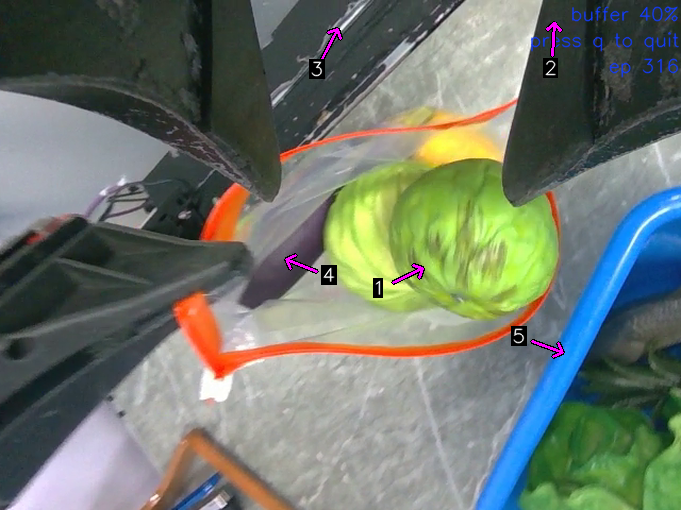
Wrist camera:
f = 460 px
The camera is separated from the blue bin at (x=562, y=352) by 294 millimetres.
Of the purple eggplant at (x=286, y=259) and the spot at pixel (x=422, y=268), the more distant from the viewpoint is the purple eggplant at (x=286, y=259).
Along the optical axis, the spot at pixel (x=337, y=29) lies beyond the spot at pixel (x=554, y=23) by 342 millimetres.
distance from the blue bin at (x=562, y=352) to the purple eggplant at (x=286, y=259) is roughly 198 millimetres
